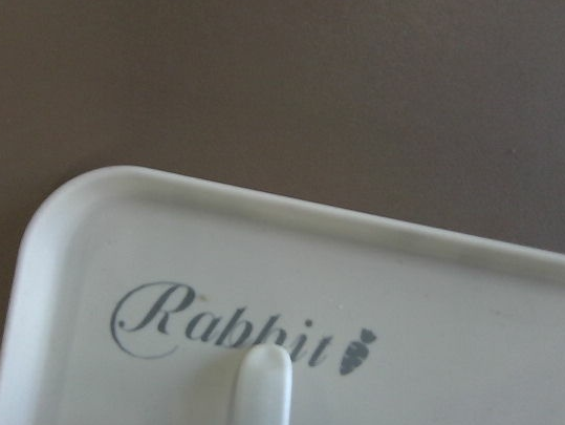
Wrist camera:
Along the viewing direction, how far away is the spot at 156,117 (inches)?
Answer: 6.4 in
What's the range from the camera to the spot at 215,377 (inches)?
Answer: 6.4 in
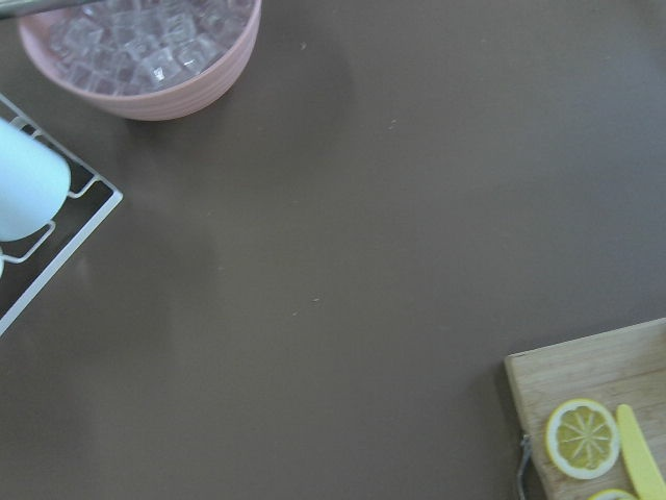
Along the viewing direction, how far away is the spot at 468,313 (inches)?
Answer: 16.6 in
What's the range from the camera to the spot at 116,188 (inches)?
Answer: 17.7 in
